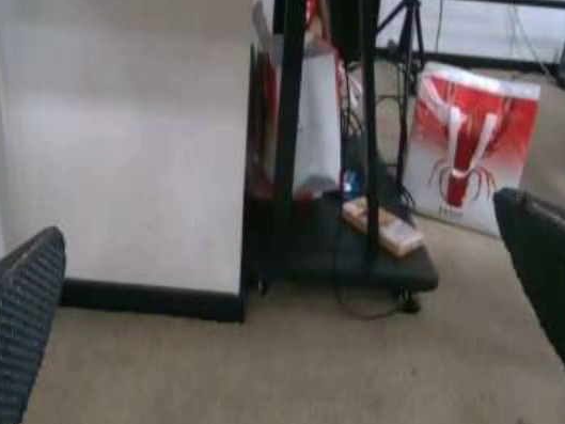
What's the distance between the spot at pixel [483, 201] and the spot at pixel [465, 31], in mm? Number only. 1777
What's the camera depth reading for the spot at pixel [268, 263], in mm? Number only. 1087
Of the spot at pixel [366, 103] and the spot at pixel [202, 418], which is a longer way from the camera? spot at pixel [366, 103]
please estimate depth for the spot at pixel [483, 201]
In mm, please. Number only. 1436
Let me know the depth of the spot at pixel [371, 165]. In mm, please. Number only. 1087
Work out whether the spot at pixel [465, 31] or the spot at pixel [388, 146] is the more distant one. spot at pixel [465, 31]
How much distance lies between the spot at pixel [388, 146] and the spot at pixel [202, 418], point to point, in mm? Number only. 1094
